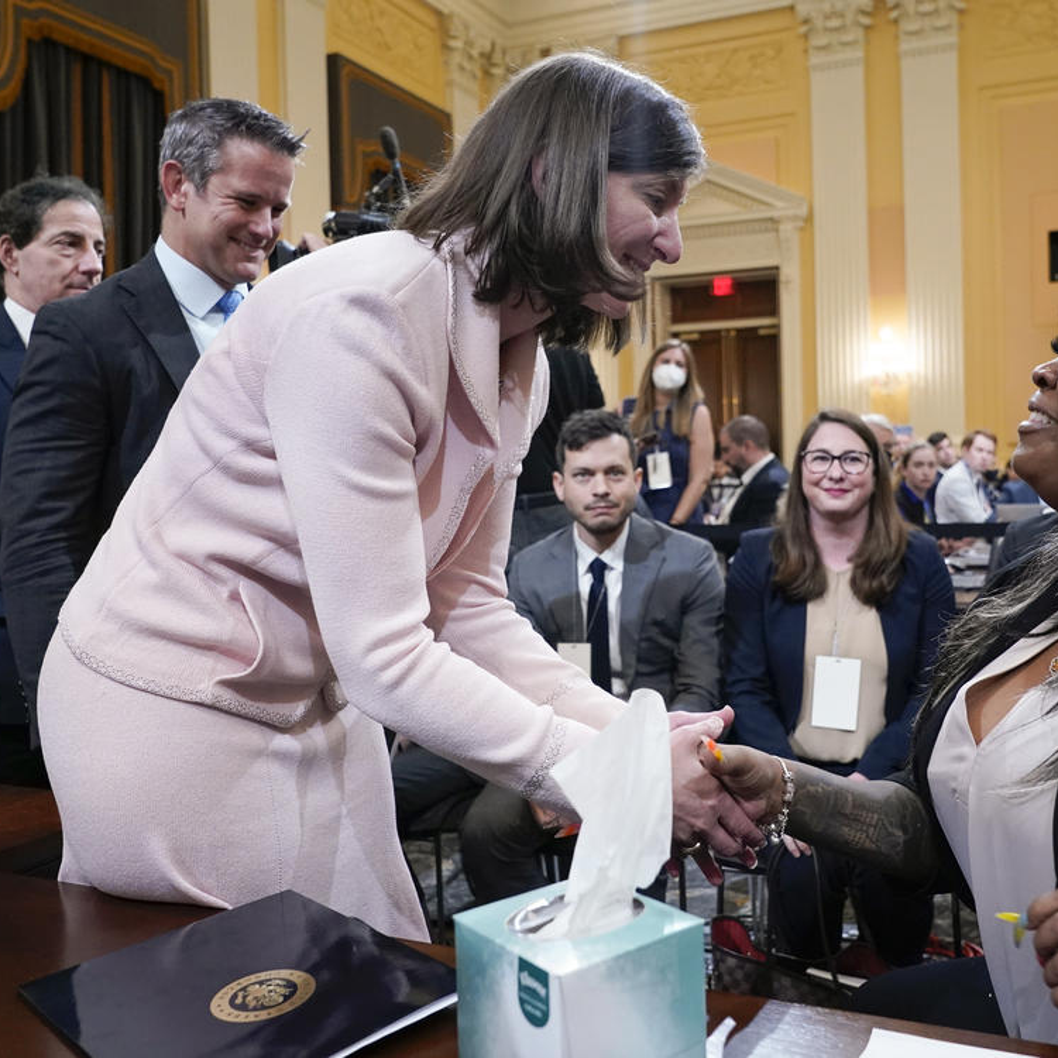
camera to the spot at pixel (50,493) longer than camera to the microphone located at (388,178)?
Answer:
no
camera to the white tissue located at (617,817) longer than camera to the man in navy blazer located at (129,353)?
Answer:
no
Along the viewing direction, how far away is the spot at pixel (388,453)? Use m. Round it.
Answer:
~1.36 m
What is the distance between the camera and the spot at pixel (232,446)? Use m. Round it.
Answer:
~1.41 m
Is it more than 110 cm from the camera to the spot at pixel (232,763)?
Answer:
yes
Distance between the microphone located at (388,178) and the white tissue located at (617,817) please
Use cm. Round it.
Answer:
~223 cm
